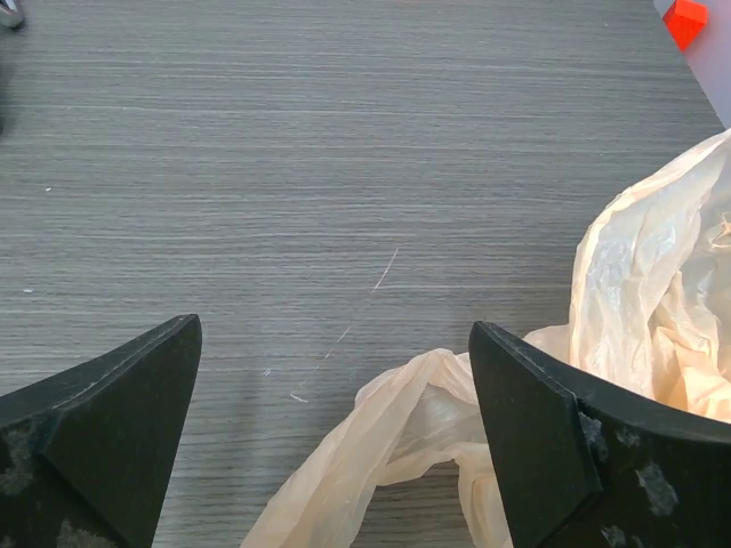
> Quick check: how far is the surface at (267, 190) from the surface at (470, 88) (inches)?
roughly 6.4 inches
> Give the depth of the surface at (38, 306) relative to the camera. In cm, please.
roughly 22.7 centimeters
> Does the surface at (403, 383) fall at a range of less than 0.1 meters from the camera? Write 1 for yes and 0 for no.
0
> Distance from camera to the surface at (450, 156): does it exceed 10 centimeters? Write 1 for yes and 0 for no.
1
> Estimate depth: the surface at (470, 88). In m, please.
roughly 0.340 meters
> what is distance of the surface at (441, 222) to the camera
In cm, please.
roughly 27.8 centimeters
